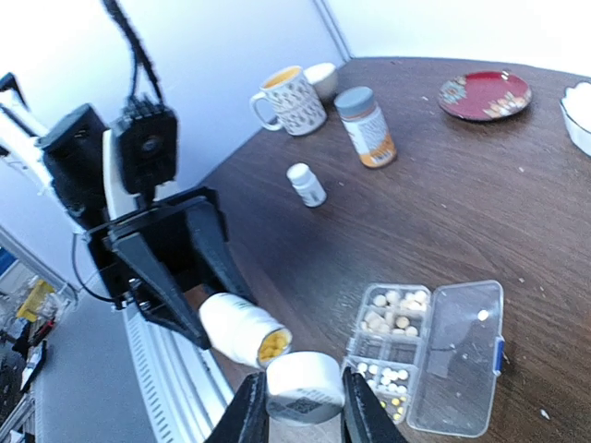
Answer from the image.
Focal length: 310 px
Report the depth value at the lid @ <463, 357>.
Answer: About 223 millimeters
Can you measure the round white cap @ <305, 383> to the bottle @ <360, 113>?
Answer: About 357 millimeters
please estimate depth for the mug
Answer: About 554 millimeters
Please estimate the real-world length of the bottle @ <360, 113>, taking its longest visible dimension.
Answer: About 118 millimeters
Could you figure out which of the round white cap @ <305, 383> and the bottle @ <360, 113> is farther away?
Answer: The bottle
